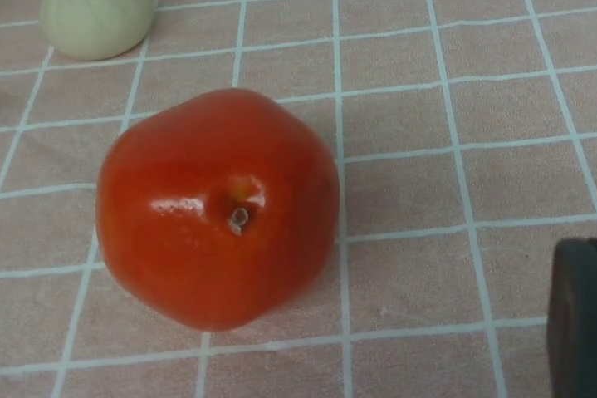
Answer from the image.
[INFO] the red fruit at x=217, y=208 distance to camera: 22 centimetres
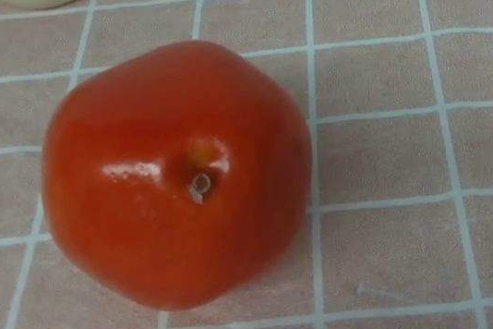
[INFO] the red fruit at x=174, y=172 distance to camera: 22 centimetres
